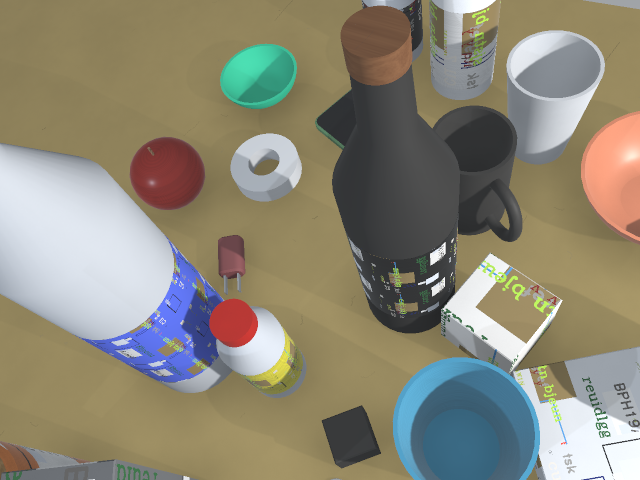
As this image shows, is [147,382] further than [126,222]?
Yes

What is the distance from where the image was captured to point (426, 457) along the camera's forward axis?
1.472 ft

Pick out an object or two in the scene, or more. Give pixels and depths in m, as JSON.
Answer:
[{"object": "box", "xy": [498, 314], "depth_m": 0.429}, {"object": "bottle", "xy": [395, 180], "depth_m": 0.312}]

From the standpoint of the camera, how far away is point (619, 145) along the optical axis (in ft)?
1.697

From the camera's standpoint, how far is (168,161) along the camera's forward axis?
21.60 inches

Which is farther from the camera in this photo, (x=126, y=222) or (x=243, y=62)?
(x=243, y=62)

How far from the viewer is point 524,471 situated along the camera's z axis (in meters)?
0.353

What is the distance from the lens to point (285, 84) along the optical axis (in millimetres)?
642

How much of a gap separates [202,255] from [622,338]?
0.373m

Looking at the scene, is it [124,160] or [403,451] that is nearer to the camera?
[403,451]

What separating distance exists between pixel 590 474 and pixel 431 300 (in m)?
0.158

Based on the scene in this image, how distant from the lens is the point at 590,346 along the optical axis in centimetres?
46.7

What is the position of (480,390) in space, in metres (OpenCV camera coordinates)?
(0.114, 0.107, 0.418)

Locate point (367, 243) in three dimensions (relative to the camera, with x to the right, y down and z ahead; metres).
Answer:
(0.029, 0.002, 0.359)

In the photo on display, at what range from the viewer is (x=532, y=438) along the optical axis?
1.195ft

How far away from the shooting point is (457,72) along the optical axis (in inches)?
22.15

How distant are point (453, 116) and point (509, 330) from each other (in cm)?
17.4

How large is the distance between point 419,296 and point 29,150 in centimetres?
26.7
